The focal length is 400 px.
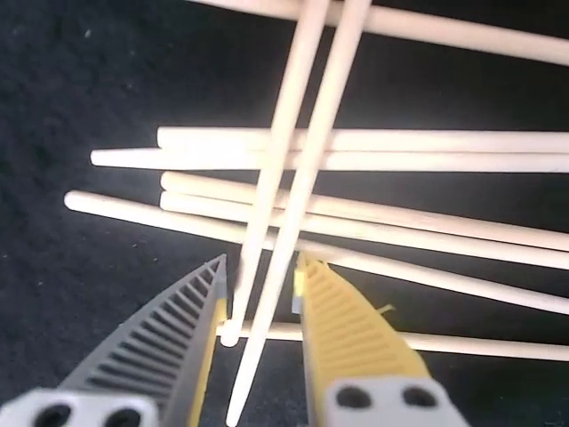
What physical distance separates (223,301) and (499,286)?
8.8 cm

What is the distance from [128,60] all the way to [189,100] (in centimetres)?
1.8

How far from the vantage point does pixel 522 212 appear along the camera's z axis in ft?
0.40

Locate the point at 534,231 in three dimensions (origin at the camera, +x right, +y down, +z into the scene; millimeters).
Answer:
(78, 7, 121)

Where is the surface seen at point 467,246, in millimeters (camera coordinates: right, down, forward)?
(58, 12, 122)

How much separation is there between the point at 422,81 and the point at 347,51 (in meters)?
0.02

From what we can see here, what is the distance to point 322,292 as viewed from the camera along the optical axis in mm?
111

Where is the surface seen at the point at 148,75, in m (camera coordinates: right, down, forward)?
(-0.033, -0.034, 0.105)

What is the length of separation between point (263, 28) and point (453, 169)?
2.45 inches

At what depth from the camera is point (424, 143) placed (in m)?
0.10

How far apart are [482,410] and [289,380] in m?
0.08

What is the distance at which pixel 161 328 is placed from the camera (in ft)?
0.31

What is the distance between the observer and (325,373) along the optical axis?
85mm

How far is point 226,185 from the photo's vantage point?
114 millimetres

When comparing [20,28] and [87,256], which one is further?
[87,256]

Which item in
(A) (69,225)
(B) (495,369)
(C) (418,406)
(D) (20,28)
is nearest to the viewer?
(C) (418,406)

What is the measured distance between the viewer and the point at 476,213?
122 mm

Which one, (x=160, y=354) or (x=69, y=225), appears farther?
(x=69, y=225)

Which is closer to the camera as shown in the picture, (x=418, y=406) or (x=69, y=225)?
(x=418, y=406)

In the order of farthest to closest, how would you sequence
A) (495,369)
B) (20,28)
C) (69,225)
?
(495,369) > (69,225) > (20,28)

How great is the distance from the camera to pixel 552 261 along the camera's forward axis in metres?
0.12

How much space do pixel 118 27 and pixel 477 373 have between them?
164 mm

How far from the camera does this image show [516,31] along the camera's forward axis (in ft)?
0.32
